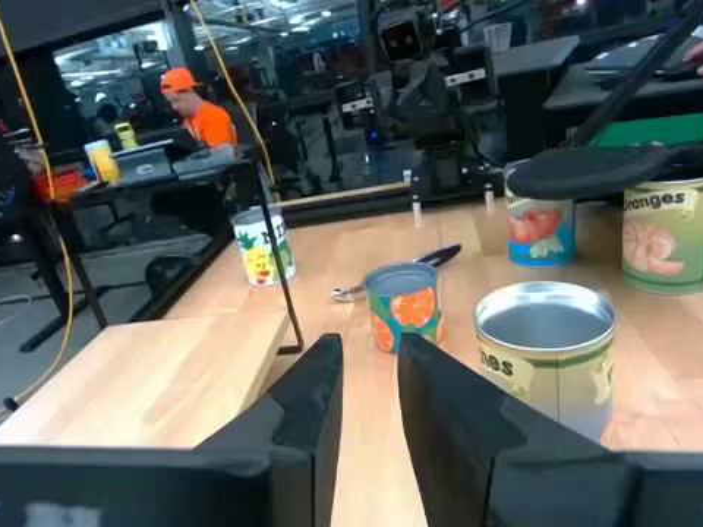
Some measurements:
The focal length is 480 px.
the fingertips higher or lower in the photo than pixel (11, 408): higher
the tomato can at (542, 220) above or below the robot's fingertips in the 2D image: above
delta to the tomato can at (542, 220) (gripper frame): right 204 mm; down 58 mm; forward 357 mm
